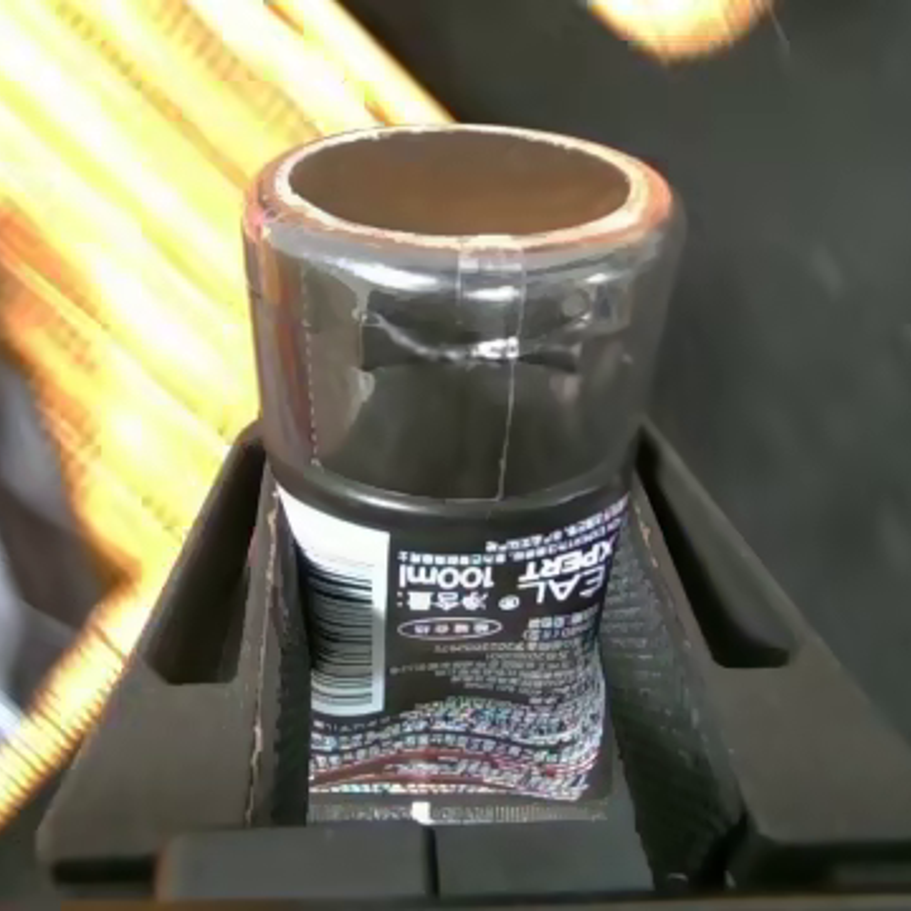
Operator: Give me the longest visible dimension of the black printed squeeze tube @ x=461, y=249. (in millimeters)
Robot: 89 millimeters
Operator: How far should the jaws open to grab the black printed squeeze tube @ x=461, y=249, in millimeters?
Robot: 39 millimeters
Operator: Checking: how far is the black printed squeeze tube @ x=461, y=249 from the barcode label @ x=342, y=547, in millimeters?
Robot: 36 millimeters
